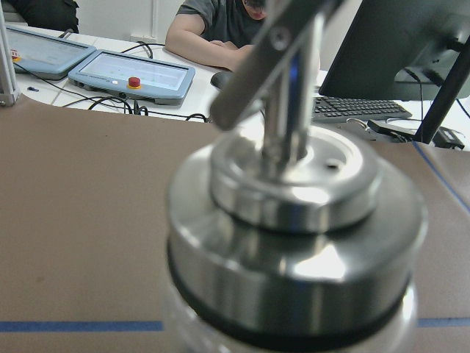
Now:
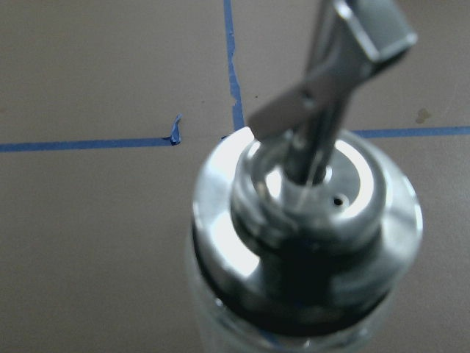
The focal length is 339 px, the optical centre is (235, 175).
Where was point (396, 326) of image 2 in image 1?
out of view
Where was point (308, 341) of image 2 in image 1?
out of view
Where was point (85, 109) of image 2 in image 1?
[119, 282]
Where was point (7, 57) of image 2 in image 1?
[42, 216]
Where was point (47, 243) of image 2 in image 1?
out of view
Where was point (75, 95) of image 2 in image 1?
[109, 266]
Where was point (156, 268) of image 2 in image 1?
out of view
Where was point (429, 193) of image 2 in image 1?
out of view
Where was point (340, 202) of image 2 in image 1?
moved
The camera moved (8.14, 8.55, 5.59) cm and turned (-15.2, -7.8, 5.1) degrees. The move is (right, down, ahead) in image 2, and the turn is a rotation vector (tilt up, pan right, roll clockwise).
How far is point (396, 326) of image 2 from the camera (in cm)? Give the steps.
In image 1: out of view, so can't triangulate
Estimated depth ≈ 21.8 cm
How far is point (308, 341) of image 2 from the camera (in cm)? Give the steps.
In image 1: out of view, so can't triangulate
Estimated depth ≈ 13.5 cm
